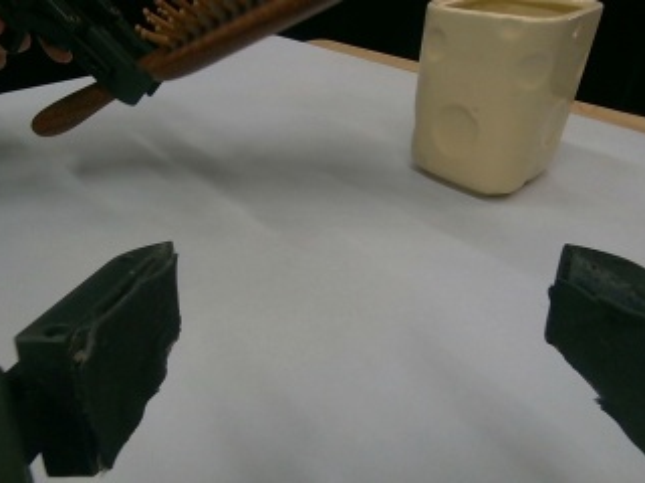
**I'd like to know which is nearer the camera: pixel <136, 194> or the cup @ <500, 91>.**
The cup @ <500, 91> is closer to the camera.

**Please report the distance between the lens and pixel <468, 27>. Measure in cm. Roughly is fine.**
24 cm or so.

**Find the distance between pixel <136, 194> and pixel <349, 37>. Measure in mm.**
Approximately 1470 mm.

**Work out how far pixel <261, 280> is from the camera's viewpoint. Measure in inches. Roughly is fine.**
Somewhere near 9 in.

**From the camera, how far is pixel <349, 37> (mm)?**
1572 mm or so.

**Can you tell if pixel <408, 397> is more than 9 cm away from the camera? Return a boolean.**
True

